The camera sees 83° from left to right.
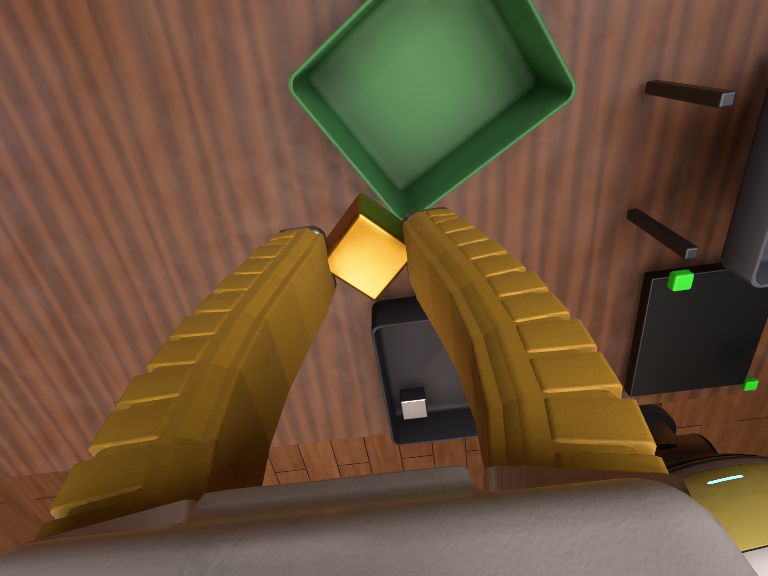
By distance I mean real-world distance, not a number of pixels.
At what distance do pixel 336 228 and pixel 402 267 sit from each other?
33 mm

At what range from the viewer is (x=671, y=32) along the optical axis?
1.116ft

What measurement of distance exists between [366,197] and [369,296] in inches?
1.57

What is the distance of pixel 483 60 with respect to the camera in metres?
0.345

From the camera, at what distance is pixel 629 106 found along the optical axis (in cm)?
36.7

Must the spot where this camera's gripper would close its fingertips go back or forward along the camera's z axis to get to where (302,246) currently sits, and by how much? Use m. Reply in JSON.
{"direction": "back", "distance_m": 0.019}

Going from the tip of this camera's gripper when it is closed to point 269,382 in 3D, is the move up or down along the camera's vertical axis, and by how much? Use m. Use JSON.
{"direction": "down", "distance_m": 0.037}

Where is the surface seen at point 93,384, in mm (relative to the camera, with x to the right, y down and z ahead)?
(-341, 113, 508)

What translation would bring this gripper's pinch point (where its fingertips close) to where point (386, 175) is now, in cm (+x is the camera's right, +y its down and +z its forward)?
(0.9, -8.8, 21.8)

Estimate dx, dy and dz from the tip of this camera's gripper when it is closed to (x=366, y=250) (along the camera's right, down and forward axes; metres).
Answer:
(0.000, -0.002, -0.005)

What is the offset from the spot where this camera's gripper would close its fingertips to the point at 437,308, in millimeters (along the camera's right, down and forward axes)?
(22, 19, -39)

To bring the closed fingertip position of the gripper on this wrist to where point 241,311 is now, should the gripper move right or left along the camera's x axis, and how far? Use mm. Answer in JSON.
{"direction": "left", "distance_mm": 31}

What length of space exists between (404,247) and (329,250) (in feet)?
0.093

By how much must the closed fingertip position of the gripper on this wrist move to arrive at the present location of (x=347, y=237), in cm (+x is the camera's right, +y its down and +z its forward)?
(-0.7, -0.6, -0.8)

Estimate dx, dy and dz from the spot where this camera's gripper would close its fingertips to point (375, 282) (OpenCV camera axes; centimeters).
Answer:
(0.3, 1.0, 0.1)

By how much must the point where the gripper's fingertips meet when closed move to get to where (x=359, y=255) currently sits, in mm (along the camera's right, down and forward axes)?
(-3, 0, -4)

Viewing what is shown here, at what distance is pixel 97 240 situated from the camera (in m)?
0.418

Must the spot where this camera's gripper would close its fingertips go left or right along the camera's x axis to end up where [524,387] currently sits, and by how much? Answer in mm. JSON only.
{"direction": "right", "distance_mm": 31}

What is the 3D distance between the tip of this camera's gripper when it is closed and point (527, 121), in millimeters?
207

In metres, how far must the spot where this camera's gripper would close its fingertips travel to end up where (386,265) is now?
0.008
